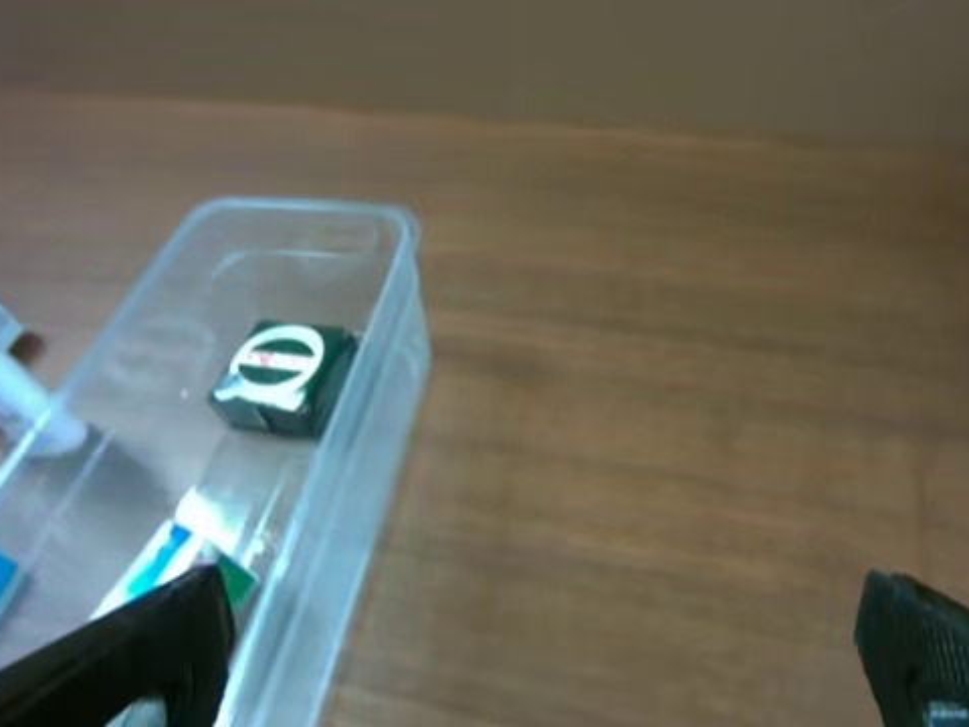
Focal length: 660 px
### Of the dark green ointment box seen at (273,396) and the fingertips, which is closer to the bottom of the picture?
the fingertips

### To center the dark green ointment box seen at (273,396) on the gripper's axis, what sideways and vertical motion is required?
left: 16.1 centimeters, down: 9.7 centimeters

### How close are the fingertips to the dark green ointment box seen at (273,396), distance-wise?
around 31.2 centimeters

